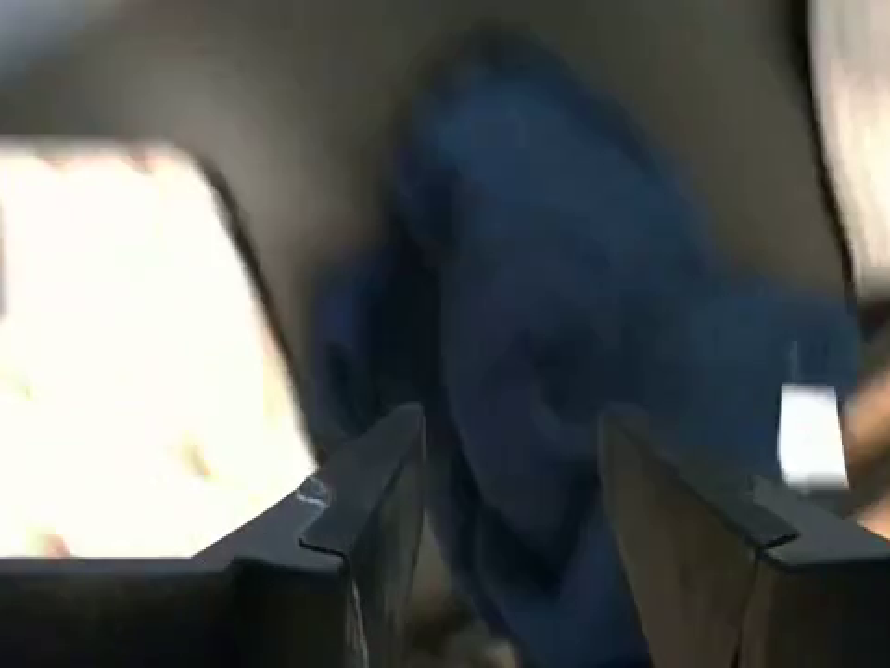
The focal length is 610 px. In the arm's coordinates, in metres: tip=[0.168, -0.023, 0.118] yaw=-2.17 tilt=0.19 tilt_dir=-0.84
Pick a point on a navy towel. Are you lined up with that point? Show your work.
Navy towel: pixel (547, 303)
Going straight down, the gripper lands at: (488, 337)
Error right in the picture ≈ 0.020 m
Error up in the picture ≈ 0.011 m
Picture right, in the arm's axes = (cos(yaw), sin(yaw)) = (cos(-2.17), sin(-2.17)) = (-0.564, -0.826)
Picture up, in the arm's axes = (-sin(yaw), cos(yaw)) = (0.826, -0.564)
Move = error right × picture right + error up × picture up = 0.020 × (-0.564, -0.826) + 0.011 × (0.826, -0.564) = (-0.002, -0.023) m
Goal = tip + move = (0.168, -0.023) + (-0.002, -0.023) = (0.166, -0.046) m
Length of the move = √((-0.002)² + (-0.023)²) = 0.023 m
Lined up (within 0.02 m)? 0.023 ≥ 0.02, so no
